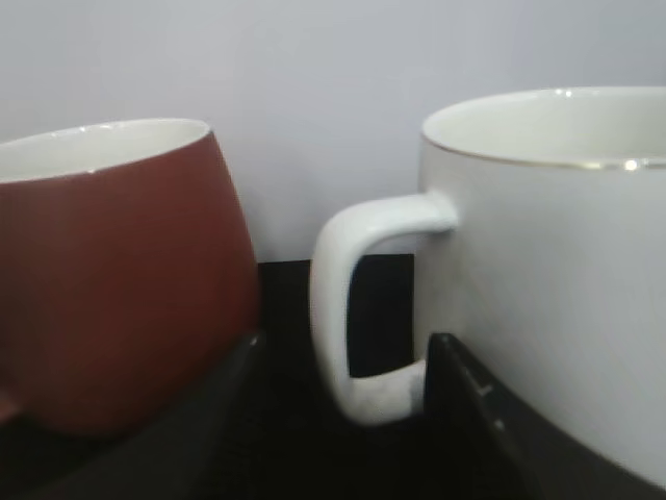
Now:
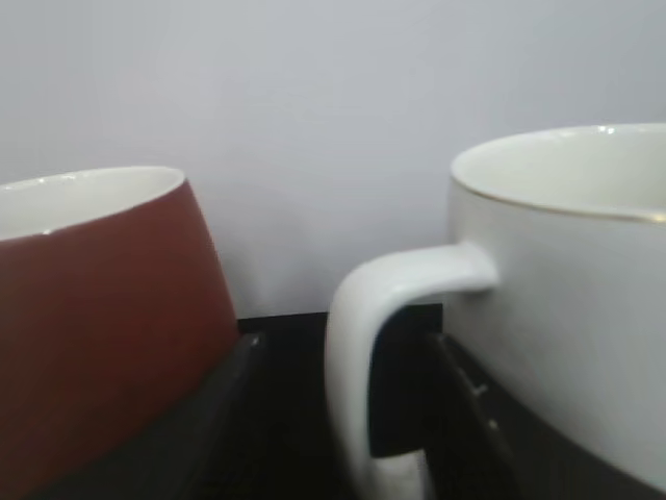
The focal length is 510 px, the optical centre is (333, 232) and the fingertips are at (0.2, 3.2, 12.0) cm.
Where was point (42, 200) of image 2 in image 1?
[84, 145]
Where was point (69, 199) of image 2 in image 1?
[107, 145]
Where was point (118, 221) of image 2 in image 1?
[151, 165]
